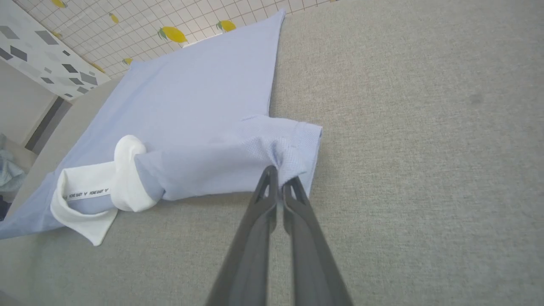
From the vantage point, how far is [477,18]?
0.705 feet

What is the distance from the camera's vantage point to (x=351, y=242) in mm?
161

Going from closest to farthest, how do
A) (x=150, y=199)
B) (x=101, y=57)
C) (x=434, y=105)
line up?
(x=434, y=105) → (x=150, y=199) → (x=101, y=57)

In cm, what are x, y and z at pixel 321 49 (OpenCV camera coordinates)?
(6.4, -13.6, 27.3)

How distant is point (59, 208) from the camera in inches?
9.48

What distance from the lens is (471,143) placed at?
163mm

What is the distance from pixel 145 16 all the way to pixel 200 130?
92.6cm

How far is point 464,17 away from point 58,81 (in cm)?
189.8

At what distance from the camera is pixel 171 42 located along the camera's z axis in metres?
0.970

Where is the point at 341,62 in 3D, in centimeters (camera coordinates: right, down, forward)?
(8.2, -10.7, 24.8)

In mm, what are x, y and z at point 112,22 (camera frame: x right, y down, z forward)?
(-712, -579, 894)

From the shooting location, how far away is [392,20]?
0.845 feet

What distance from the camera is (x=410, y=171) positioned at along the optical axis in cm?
16.9

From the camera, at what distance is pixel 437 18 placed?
234 mm

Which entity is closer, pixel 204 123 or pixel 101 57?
pixel 204 123

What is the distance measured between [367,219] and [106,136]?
423 mm

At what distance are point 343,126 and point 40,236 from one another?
0.487 meters

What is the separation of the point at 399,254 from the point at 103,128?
0.478 meters

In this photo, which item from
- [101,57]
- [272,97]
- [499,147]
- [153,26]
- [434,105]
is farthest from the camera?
[101,57]

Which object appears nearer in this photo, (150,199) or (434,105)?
(434,105)

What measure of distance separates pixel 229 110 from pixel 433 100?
21.8 cm

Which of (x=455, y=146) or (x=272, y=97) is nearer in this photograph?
(x=455, y=146)

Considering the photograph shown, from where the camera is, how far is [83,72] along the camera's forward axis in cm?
117.3
